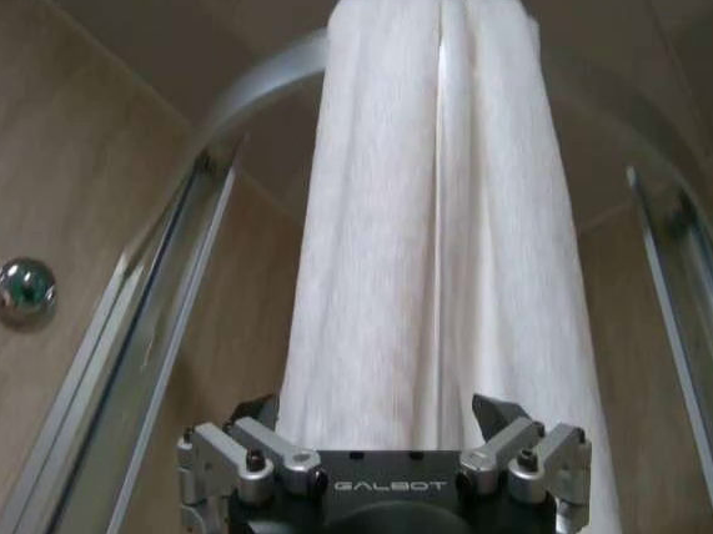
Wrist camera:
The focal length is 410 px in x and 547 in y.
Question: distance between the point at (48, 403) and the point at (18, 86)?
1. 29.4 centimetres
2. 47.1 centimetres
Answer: 2

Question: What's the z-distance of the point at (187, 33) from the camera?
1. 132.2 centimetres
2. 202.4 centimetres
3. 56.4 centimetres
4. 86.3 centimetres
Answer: 4

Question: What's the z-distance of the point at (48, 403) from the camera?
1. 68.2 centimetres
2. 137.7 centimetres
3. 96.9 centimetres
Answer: 1

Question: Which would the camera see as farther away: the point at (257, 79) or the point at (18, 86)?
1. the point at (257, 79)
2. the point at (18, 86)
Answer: 2

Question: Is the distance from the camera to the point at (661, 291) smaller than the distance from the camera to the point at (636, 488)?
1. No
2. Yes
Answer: 2

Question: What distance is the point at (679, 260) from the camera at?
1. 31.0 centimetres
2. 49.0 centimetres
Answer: 2

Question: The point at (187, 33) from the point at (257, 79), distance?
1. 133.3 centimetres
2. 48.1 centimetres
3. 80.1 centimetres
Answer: 2

